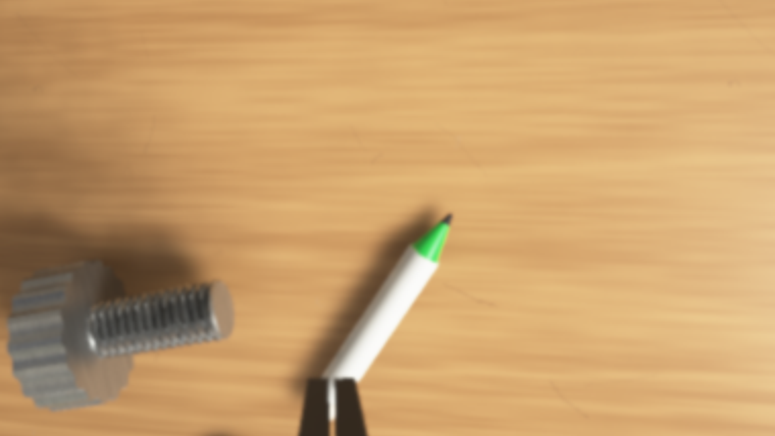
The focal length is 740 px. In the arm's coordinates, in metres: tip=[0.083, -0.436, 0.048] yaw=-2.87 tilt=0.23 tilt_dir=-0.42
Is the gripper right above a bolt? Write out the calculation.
Bolt: pixel (96, 329)
Spot straight below the gripper: (370, 318)
Gap right in the picture: about -0.088 m
Gap up in the picture: about 0.001 m
Picture right, in the arm's axes = (cos(yaw), sin(yaw)) = (cos(-2.87), sin(-2.87)) = (-0.963, -0.268)
Picture up, in the arm's axes = (-sin(yaw), cos(yaw)) = (0.268, -0.963)
Move = gap right * picture right + gap up * picture up = -0.088 * (-0.963, -0.268) + 0.001 * (0.268, -0.963) = (0.085, 0.023) m
Goal = tip + move = (0.083, -0.436) + (0.085, 0.023) = (0.168, -0.413) m
Length of the move = sqrt(0.085^2 + 0.023^2) = 0.088 m
Lined up (within 0.02 m)? 0.088 >= 0.02, so no
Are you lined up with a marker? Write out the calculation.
Marker: pixel (388, 306)
Spot straight below the gripper: (370, 318)
Gap right in the picture: about 0.005 m
Gap up in the picture: about 0.005 m
Picture right, in the arm's axes = (cos(yaw), sin(yaw)) = (cos(-2.87), sin(-2.87)) = (-0.963, -0.268)
Picture up, in the arm's axes = (-sin(yaw), cos(yaw)) = (0.268, -0.963)
Move = gap right * picture right + gap up * picture up = 0.005 * (-0.963, -0.268) + 0.005 * (0.268, -0.963) = (-0.003, -0.006) m
Goal = tip + move = (0.083, -0.436) + (-0.003, -0.006) = (0.080, -0.442) m
Length of the move = sqrt((-0.003)^2 + (-0.006)^2) = 0.007 m
Lined up (within 0.02 m)? 0.007 < 0.02, so yes
